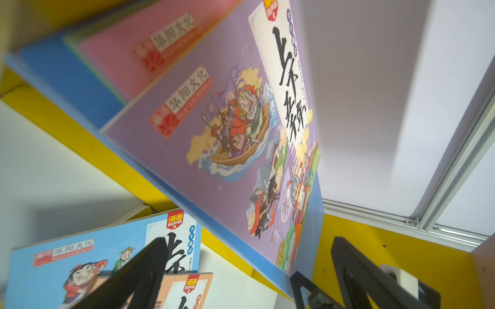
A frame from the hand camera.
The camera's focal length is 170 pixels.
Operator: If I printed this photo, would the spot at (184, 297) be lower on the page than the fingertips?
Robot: Yes.
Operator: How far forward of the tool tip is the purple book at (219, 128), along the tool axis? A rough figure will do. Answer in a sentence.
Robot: Ignoring sideways offset, the purple book at (219, 128) is ahead of the fingertips along the gripper's axis by 3cm.
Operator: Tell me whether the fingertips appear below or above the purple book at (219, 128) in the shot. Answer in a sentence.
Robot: The fingertips appear below the purple book at (219, 128) in the shot.
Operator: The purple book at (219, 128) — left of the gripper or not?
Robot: yes
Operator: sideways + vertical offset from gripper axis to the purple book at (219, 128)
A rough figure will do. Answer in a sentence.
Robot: To center the purple book at (219, 128) on the tool axis, the gripper moves 2cm left and 5cm up.
